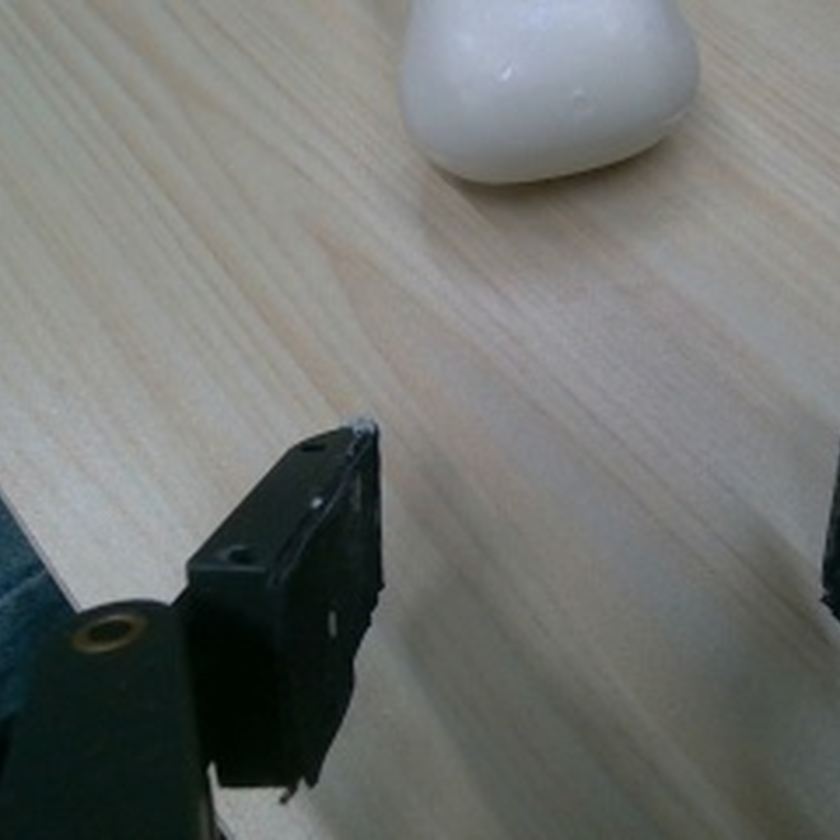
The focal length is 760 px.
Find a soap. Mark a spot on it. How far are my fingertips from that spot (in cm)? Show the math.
Where the fingertips would meet: pixel (591, 463), depth ≈ 11.2 cm
Soap: pixel (544, 82), depth ≈ 12.2 cm
Ahead = object depth - fingertip depth = 12.2 - 11.2 = 1.0 cm
Right of the fingertips ≈ -0.7 cm
Down from the fingertips ≈ -6.1 cm
Total distance = √(ahead² + right² + down²) = √(1.0² + (-0.7)² + (-6.1)²) = 6.2 cm
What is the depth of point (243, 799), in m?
0.098
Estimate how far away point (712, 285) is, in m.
0.137
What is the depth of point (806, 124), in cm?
15.0
